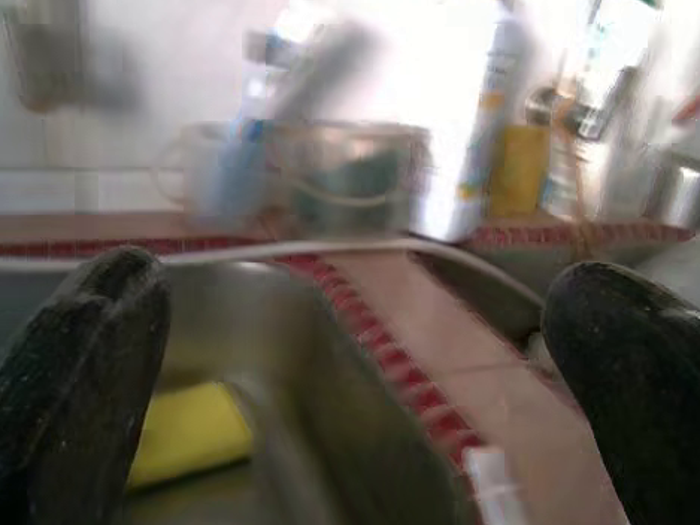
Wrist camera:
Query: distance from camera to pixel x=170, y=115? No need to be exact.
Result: 47 centimetres.
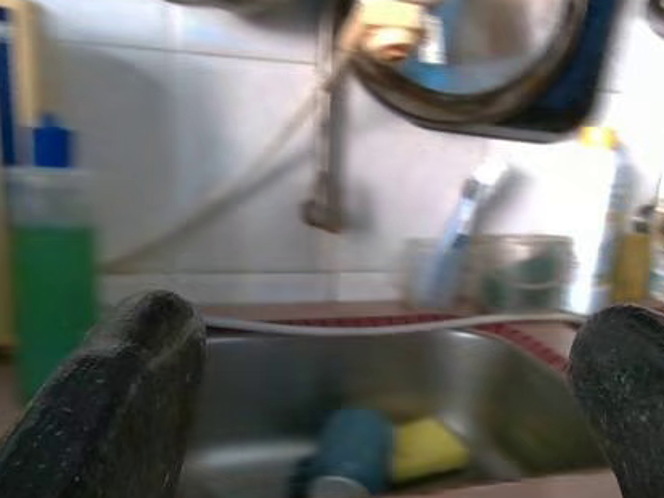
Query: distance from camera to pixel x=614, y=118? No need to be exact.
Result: 81 centimetres.
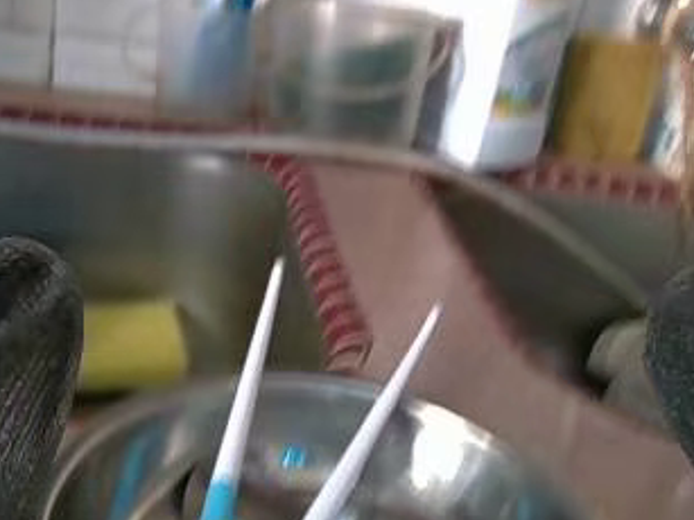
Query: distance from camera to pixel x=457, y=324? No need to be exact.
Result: 39 centimetres.
